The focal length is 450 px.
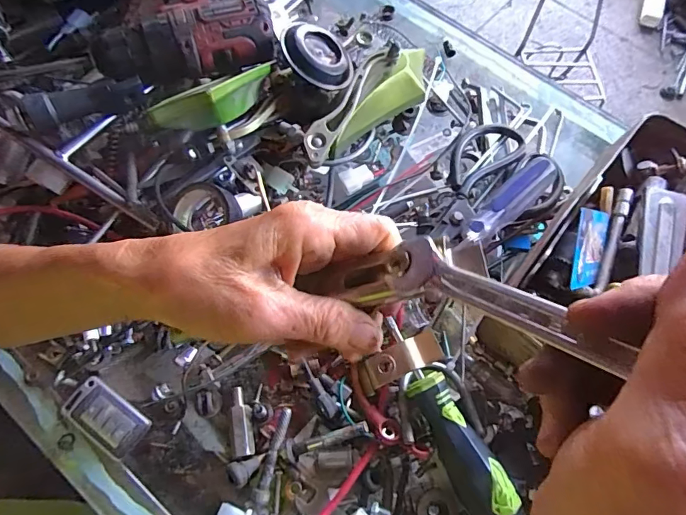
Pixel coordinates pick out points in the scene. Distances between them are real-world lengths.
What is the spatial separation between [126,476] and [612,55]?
227.4cm

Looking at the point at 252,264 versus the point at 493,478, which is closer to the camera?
the point at 252,264

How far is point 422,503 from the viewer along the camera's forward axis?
0.997ft

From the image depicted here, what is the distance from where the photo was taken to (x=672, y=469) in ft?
0.33

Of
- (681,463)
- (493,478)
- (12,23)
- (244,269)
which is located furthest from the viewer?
(12,23)

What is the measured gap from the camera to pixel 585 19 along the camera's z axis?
1.94 meters

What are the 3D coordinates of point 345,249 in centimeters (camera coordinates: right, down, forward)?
(0.1, -0.4, 21.3)

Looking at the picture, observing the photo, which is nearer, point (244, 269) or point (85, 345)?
point (244, 269)

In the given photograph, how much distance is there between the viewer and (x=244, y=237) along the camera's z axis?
0.20 metres

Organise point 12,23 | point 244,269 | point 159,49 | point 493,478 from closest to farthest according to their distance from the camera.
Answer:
1. point 244,269
2. point 493,478
3. point 159,49
4. point 12,23

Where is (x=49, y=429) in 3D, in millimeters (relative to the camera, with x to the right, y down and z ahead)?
(-214, 125, 329)

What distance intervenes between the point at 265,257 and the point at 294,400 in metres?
0.17

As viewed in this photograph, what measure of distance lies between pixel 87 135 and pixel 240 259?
244 mm

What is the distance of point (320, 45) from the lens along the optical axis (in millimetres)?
388

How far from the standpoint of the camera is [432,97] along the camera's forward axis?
1.468 feet

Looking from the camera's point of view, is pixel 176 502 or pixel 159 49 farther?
pixel 159 49

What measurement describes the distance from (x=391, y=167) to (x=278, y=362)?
7.90 inches

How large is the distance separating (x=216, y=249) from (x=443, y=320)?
0.792 feet

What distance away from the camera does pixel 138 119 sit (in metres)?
0.41

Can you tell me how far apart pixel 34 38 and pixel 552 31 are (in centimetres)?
206.5

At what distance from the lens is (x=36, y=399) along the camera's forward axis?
13.20 inches

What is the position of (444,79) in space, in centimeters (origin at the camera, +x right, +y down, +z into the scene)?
(10.1, -17.7, 44.9)

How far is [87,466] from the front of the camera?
317 mm
